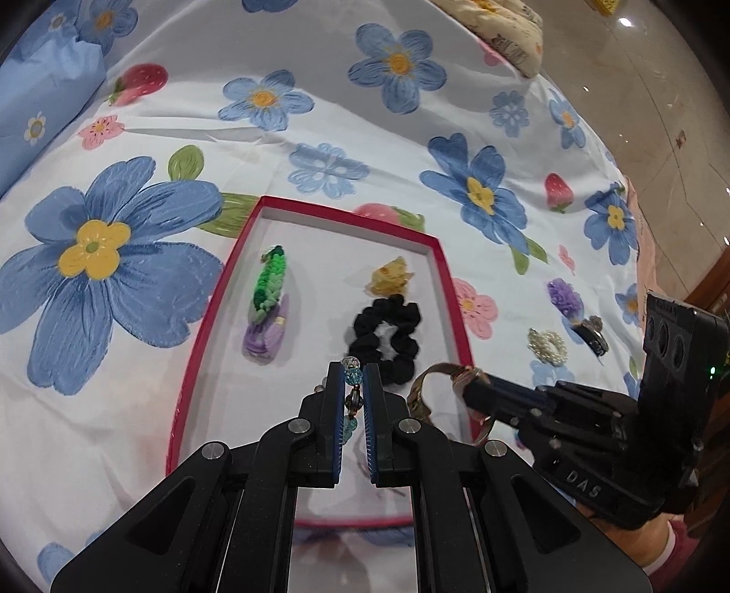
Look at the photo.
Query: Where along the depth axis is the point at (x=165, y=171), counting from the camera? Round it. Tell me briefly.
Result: Around 26 centimeters.
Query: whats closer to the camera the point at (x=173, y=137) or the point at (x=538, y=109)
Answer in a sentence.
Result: The closer one is the point at (x=173, y=137).
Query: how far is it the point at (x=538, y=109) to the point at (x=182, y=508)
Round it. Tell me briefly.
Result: Around 77 centimeters.
